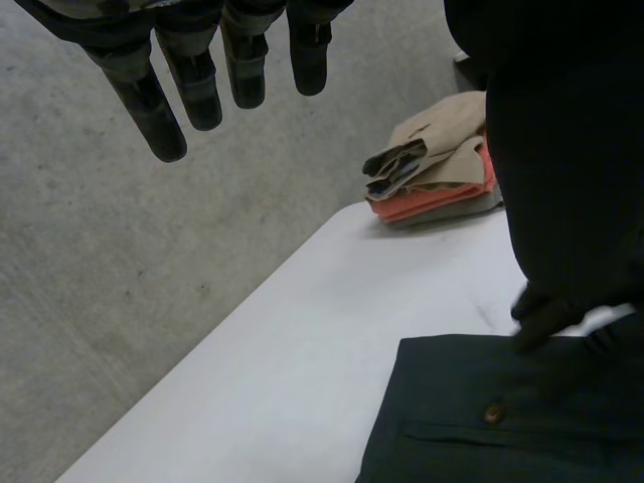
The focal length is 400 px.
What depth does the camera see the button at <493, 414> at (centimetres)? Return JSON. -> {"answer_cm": 30.5}
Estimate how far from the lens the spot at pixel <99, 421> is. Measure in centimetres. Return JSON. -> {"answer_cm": 60.2}
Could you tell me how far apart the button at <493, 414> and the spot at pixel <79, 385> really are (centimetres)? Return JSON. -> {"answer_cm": 58.0}
